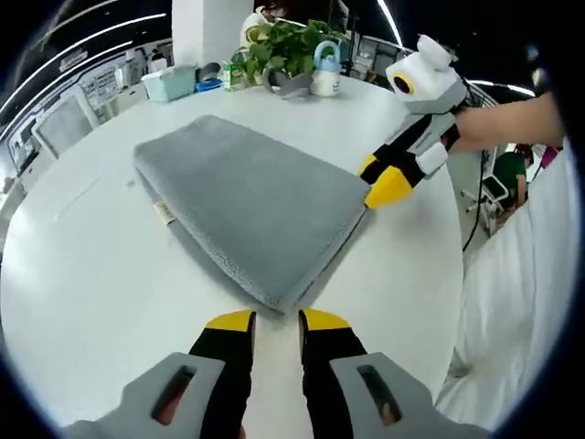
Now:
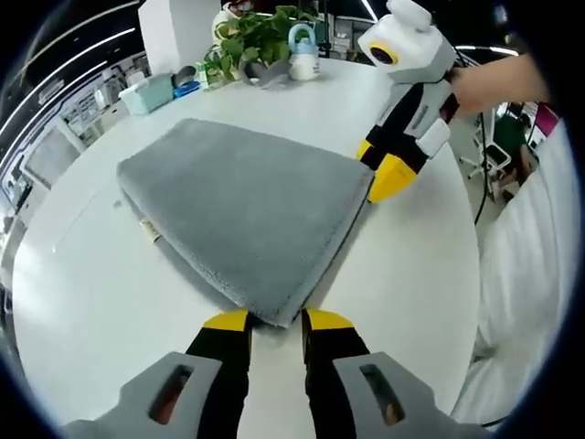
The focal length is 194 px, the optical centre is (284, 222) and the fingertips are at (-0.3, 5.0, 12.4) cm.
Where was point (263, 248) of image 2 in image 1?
[270, 244]
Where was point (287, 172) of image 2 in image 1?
[299, 179]
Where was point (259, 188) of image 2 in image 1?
[273, 190]
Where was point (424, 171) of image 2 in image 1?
[422, 191]
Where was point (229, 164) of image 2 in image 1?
[246, 165]
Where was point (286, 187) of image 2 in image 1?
[297, 193]
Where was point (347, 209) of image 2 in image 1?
[348, 220]
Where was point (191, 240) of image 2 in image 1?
[207, 228]
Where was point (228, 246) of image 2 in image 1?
[241, 236]
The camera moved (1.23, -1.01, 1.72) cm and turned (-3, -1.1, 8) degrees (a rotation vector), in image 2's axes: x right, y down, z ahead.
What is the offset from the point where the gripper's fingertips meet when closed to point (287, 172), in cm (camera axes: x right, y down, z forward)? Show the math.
Same point in image 1: (299, 179)
Lens distortion: small
Without the rotation = (299, 179) rotated by (3, 1.1, -8) degrees = (296, 166)
Shift in x = 296 - 287 = 9 px, too small to triangulate
Depth: about 18.2 cm
Right of the camera = (x - centre x) * depth / focal length = (287 - 284) * 18.2 / 194 = 0.3 cm
Down from the camera = (y - centre y) * depth / focal length = (172 - 222) * 18.2 / 194 = -4.7 cm
Offset = (right, down, depth) - fingertips = (0.3, -4.7, 18.2) - (-0.3, 5.0, 12.4) = (0.6, -9.7, 5.8) cm
Between the fingers? no
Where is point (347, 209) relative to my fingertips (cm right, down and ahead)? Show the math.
Same point in image 1: (348, 220)
Lens distortion: small
Without the rotation = (348, 220) rotated by (3, 1.1, -8) degrees = (351, 201)
Shift in y = 201 - 209 = -8 px, too small to triangulate
Depth: about 15.3 cm
Right of the camera: about 5.2 cm
Down from the camera: about -1.0 cm
Offset = (right, down, depth) - fingertips = (5.2, -1.0, 15.3) - (-0.3, 5.0, 12.4) = (5.5, -6.0, 2.9) cm
Between the fingers? no
